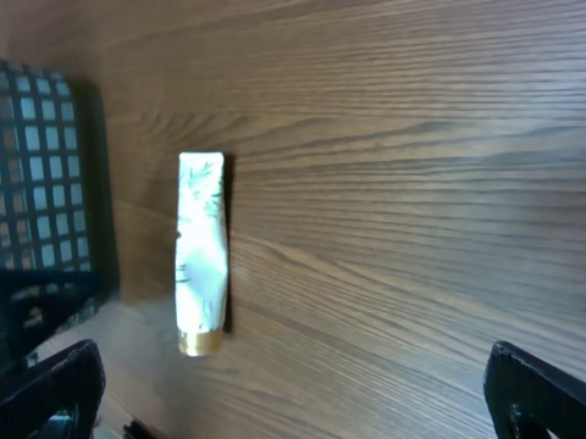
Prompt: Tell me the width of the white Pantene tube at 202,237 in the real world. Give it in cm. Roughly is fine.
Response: 5

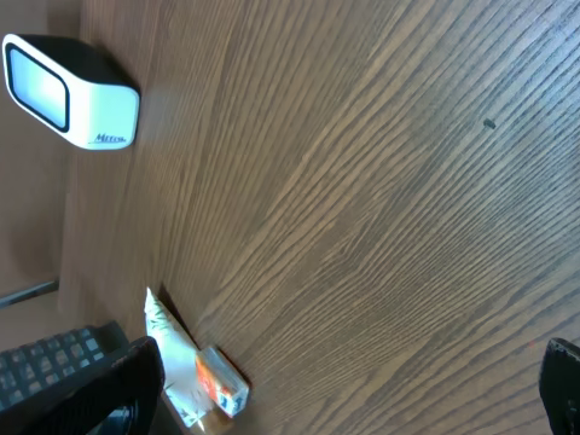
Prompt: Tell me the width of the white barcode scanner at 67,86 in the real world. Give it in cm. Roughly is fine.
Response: 10

